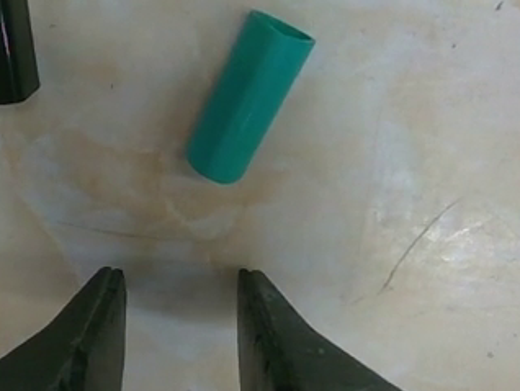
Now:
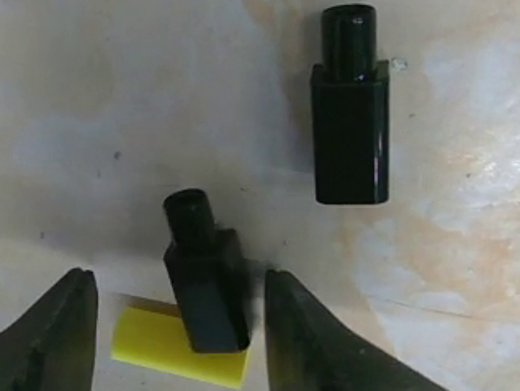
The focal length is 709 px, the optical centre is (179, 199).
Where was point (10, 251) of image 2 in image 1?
out of view
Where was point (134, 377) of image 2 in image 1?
out of view
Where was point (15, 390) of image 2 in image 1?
on the gripper
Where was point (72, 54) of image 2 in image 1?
out of view
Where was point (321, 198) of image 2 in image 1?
out of view
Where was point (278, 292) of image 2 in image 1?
on the gripper
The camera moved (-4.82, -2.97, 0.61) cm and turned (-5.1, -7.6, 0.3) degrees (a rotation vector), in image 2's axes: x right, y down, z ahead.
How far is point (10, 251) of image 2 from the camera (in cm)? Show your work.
Match in image 1: out of view, so can't triangulate
Depth by eye ≈ 16.4 cm
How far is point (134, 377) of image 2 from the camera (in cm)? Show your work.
Match in image 1: out of view, so can't triangulate
Depth by eye ≈ 17.4 cm
